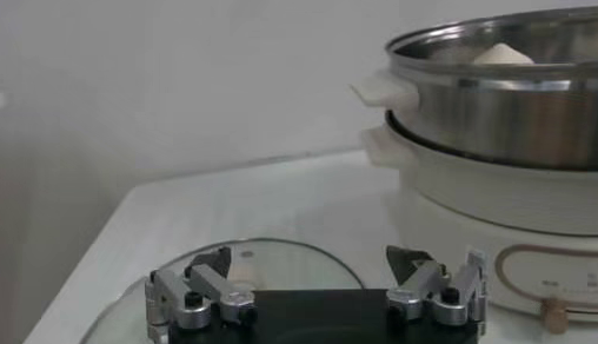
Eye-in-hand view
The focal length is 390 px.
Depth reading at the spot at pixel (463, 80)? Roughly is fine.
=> 28 centimeters
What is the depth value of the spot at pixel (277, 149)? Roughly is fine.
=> 71 centimeters
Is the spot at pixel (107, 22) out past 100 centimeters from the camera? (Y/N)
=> N
